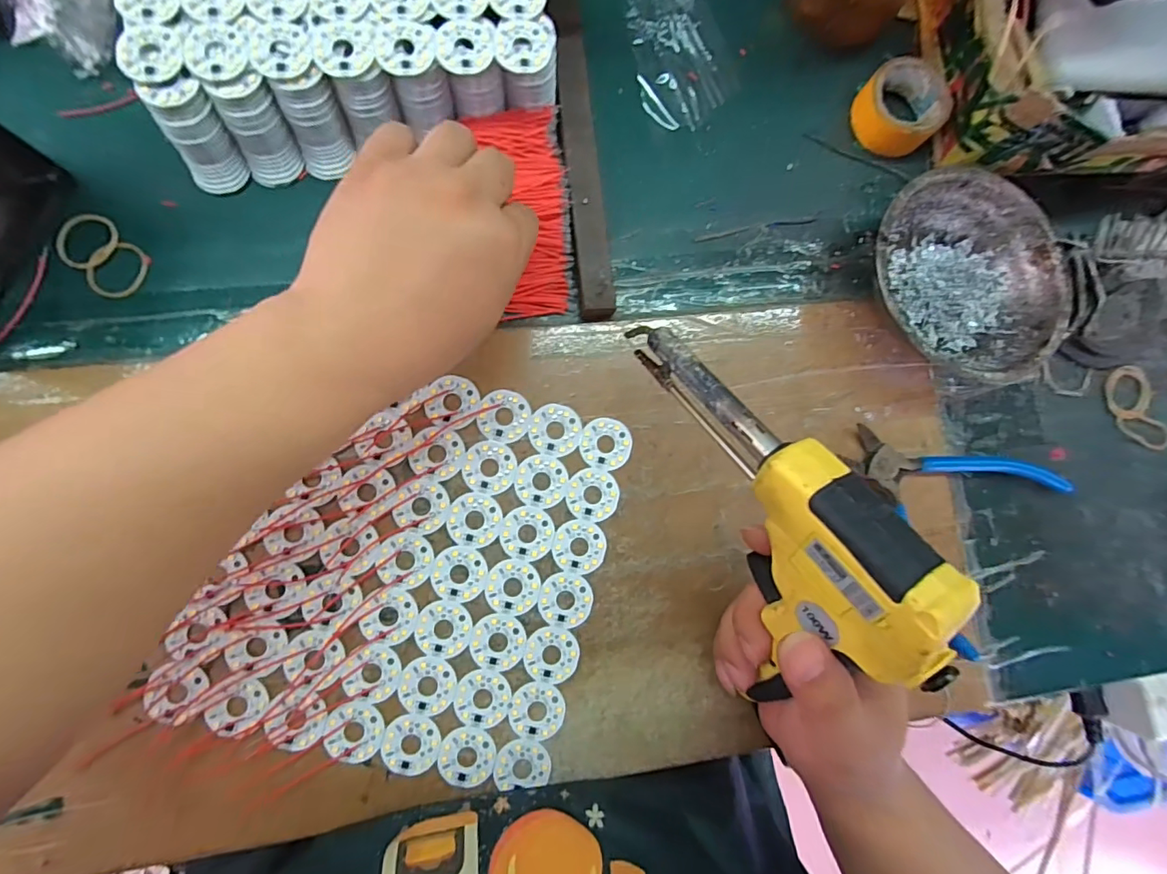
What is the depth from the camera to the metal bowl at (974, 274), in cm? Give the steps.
Edge pixels: (974, 167), (974, 377)
Physical size parallel to the image plane ≈ 12.9 cm
Size in the image = 377 - 167 = 210 px
Focal length ≈ 520 px
Distance from the camera = focal length * physical size / size in the image = 520 * 12.9 / 210 = 31.9 cm
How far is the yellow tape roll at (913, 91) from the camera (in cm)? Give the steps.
Edge pixels: (938, 70), (861, 147)
Physical size parallel to the image plane ≈ 7.1 cm
Size in the image = sqrt((938 - 861)^2 + (147 - 70)^2) = 109 px
Distance from the camera = focal length * physical size / size in the image = 520 * 7.1 / 109 = 33.9 cm
